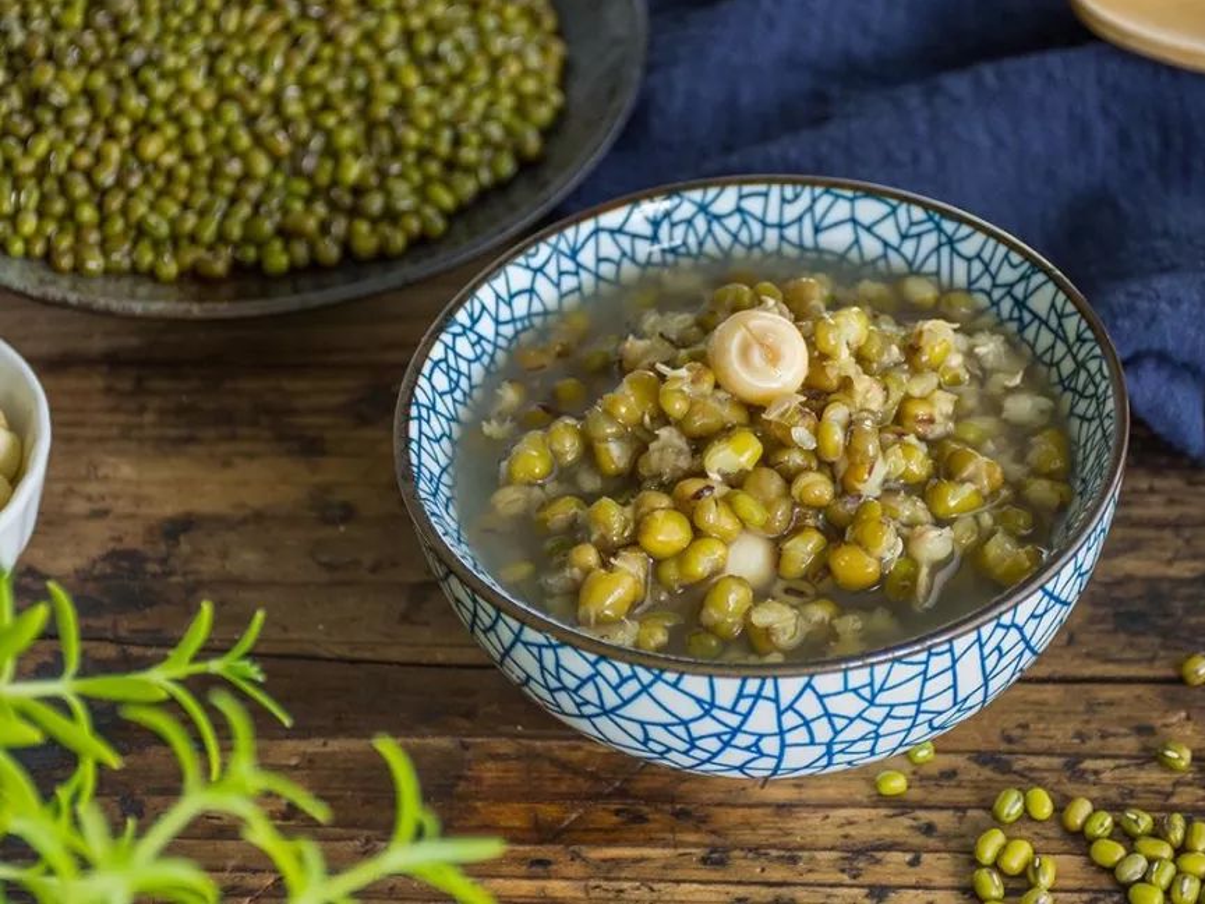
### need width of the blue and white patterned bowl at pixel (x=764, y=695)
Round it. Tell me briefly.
Somewhere near 12 centimeters.

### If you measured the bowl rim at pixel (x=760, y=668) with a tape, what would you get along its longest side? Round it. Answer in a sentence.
I'd put the bowl rim at pixel (x=760, y=668) at 12 centimeters.

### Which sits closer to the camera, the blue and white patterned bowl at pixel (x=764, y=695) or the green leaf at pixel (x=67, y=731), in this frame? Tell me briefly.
the green leaf

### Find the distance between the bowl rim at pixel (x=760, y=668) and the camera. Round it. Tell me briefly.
38 centimeters or so.

